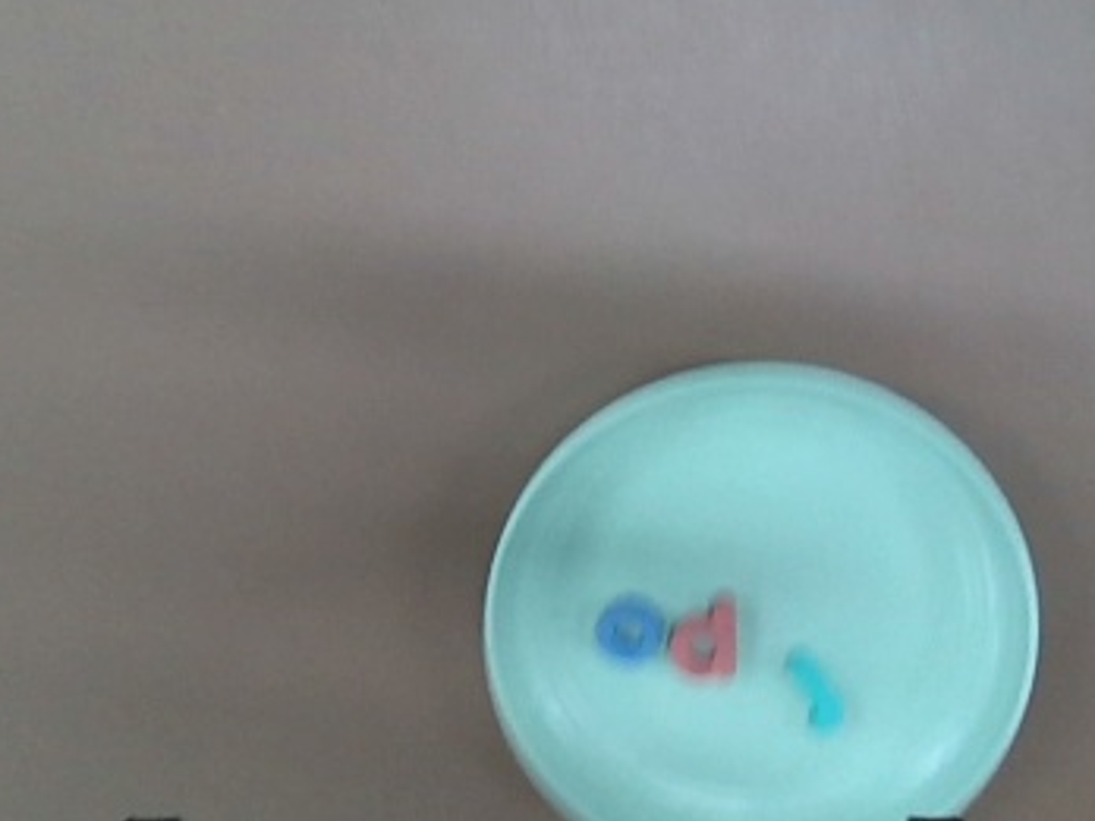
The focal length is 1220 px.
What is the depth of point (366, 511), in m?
0.465
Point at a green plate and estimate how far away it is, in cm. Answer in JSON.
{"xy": [794, 498], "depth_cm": 44.9}
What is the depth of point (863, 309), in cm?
43.8
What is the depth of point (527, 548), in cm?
44.7
